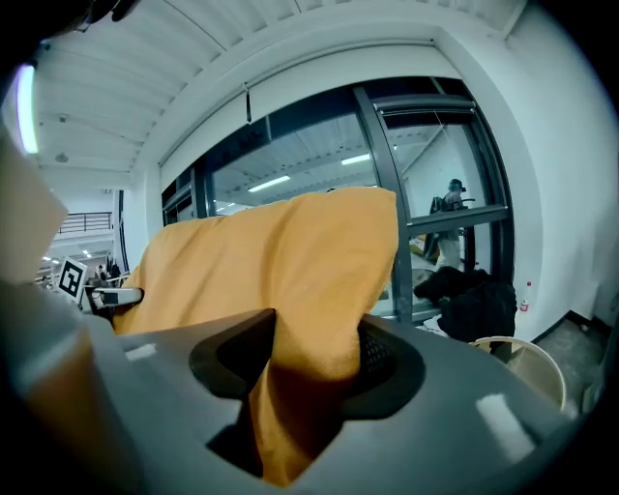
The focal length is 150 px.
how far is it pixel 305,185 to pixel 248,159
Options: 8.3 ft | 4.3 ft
8.3 ft
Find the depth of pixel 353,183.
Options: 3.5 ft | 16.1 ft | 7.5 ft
16.1 ft
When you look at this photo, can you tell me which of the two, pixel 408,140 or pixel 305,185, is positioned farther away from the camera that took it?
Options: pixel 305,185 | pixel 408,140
pixel 305,185
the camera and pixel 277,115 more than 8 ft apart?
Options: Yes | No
No
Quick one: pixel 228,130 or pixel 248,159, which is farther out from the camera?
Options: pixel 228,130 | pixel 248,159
pixel 248,159
